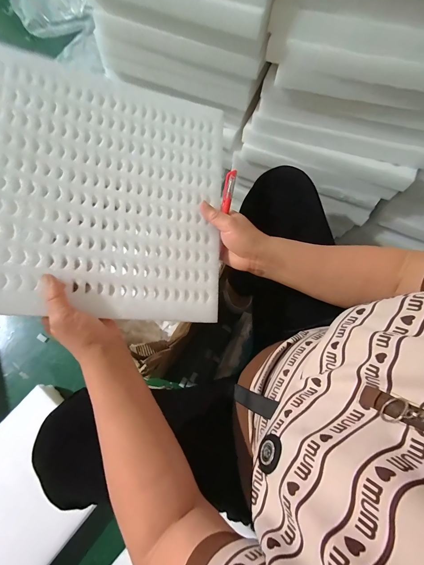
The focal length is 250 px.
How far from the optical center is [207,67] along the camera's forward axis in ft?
1.54

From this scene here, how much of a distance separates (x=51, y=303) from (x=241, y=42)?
48.0 cm

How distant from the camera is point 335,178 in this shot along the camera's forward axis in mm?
567

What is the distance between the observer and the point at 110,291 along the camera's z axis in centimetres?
32.6

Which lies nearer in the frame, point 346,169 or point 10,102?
point 10,102

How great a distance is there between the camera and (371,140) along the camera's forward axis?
501mm

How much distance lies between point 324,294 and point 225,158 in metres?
0.43

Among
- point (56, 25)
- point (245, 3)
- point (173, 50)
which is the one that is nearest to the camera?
point (245, 3)

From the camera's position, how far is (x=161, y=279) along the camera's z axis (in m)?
0.35

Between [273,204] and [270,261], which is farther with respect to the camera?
[273,204]

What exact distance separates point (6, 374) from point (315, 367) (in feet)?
2.94

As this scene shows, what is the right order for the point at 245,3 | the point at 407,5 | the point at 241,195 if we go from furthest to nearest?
the point at 241,195
the point at 245,3
the point at 407,5

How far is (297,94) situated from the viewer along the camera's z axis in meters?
0.46

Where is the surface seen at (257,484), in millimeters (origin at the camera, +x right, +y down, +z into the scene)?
(41, 192, 235)

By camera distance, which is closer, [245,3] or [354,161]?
[245,3]

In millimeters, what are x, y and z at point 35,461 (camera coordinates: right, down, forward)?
(-245, 249, 315)

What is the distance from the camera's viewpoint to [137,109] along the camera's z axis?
1.195 ft

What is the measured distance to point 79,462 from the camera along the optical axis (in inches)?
13.24

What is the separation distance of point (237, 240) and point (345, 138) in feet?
1.09

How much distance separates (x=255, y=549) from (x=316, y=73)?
60.4 centimetres

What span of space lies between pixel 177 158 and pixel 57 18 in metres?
1.54

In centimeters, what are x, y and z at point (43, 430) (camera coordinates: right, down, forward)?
(-24.7, 21.6, 33.5)

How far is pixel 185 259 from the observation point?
1.215ft
